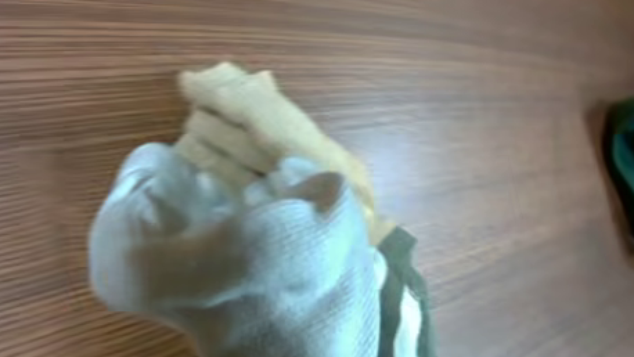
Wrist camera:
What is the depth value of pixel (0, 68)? 15.9 cm
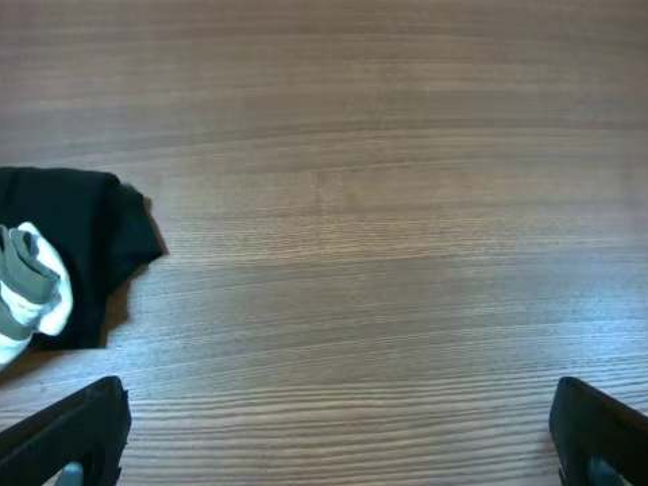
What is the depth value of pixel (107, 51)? 50.2 cm
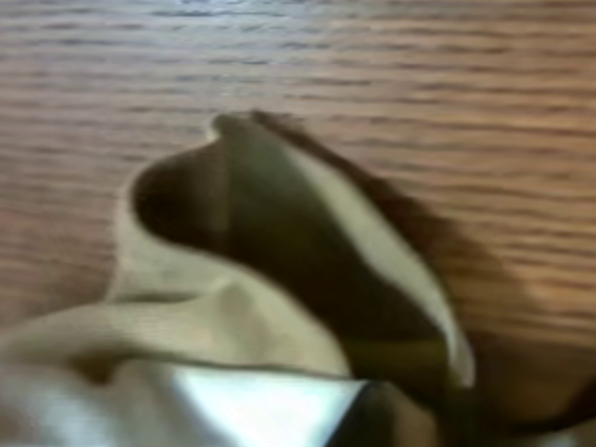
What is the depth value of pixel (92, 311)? 13.8 cm
